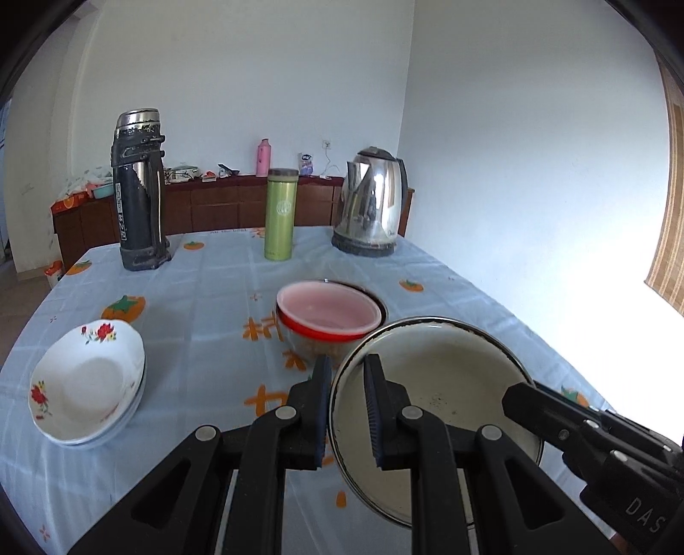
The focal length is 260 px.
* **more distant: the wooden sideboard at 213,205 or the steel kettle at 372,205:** the wooden sideboard
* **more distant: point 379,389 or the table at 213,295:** the table at 213,295
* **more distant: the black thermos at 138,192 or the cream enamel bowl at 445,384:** the black thermos
